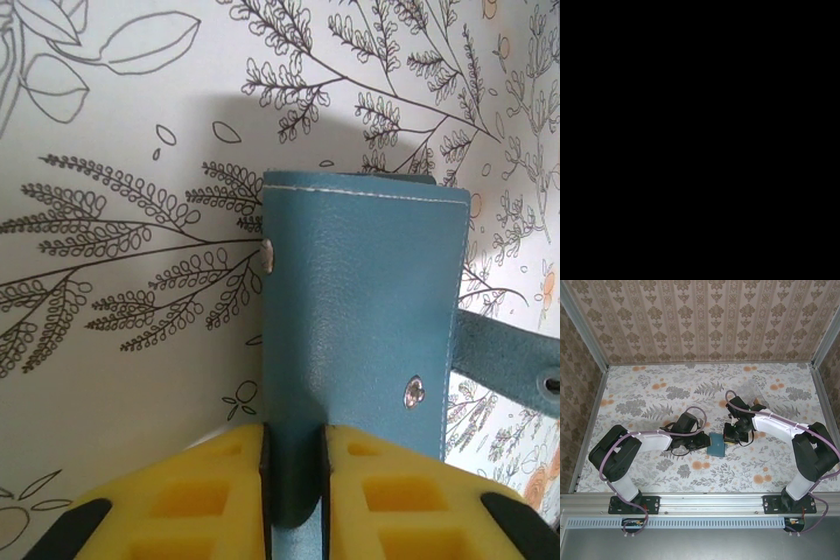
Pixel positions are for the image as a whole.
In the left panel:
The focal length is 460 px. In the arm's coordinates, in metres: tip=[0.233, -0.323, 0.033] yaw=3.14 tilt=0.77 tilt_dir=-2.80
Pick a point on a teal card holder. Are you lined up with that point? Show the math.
Teal card holder: at (364, 303)
Spot straight below the gripper: (294, 447)
Offset right in the image ≈ 0.015 m
Offset up in the image ≈ 0.028 m
Image right, in the arm's axes = (cos(yaw), sin(yaw)) = (cos(3.14), sin(3.14)) = (-1.000, 0.002)
Image up, in the arm's axes = (-sin(yaw), cos(yaw)) = (-0.002, -1.000)
Move = offset right × image right + offset up × image up = 0.015 × (-1.000, 0.002) + 0.028 × (-0.002, -1.000) = (-0.015, -0.028) m
Target = tip + move = (0.233, -0.323) + (-0.015, -0.028) = (0.218, -0.351) m
Distance to move = √((-0.015)² + (-0.028)²) = 0.032 m
Lined up (within 0.02 m)? 0.032 ≥ 0.02, so no
